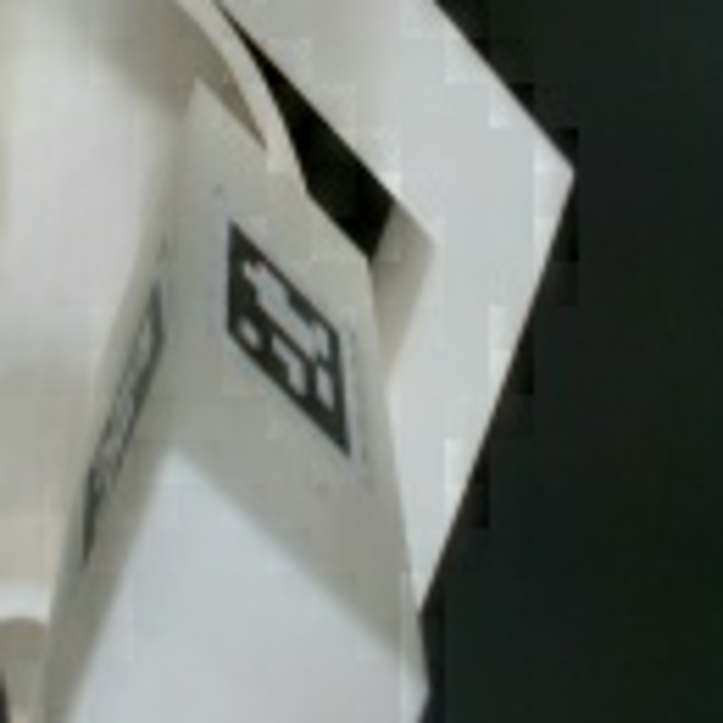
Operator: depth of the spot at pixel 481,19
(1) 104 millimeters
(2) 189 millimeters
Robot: 2
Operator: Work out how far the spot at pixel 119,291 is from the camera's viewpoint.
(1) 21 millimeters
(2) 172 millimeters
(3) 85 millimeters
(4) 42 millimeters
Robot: 2
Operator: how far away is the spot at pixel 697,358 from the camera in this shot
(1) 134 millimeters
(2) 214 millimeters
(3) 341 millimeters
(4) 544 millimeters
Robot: 2
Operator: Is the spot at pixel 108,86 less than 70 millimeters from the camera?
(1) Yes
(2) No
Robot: 2
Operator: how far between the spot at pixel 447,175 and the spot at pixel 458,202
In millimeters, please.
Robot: 4 millimeters
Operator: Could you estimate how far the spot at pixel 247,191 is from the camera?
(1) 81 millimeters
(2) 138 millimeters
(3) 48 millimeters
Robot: 2
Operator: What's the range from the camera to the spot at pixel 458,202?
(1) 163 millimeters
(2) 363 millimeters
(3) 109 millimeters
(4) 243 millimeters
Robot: 1
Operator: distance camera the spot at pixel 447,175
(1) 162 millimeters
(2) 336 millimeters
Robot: 1
